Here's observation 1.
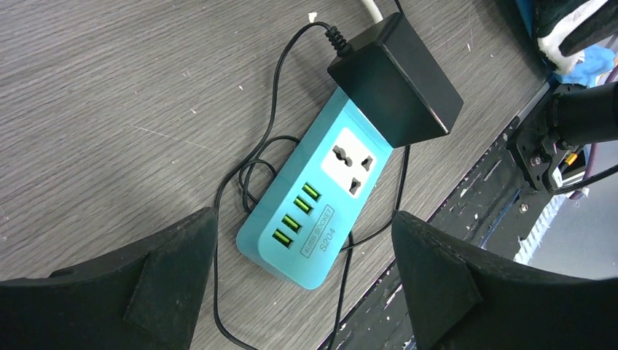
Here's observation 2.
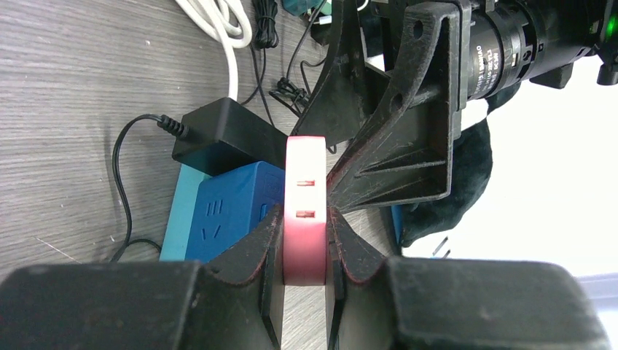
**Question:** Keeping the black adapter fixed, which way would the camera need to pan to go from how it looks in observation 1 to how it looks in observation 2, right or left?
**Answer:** right

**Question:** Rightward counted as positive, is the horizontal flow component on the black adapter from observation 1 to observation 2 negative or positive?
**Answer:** negative

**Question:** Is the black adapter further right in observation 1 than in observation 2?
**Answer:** yes

